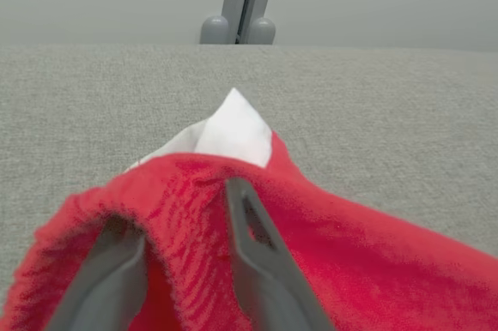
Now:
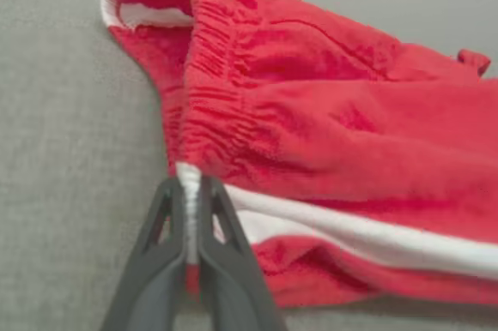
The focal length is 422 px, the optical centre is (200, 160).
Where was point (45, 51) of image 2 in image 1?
[50, 104]
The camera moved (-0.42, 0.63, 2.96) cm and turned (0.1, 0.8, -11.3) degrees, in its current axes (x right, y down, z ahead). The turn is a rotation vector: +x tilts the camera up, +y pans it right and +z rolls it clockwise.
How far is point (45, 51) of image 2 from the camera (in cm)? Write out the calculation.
In image 1: (50, 104)
Lens distortion: small
Without the rotation = (50, 104) rotated by (-0.1, -0.8, 11.3) degrees = (57, 75)
Shift in y = 75 − 51 = 24 px
Pixels from centre = 75 − 160 = -85 px
Depth = (focal length × move down − pixels from centre × move ahead) ÷ shift = (422 × 0.63 − (-85) × 2.96) ÷ 24 = (265.86 − (-251.6)) ÷ 24 = 517.46 ÷ 24 = 21.6 cm
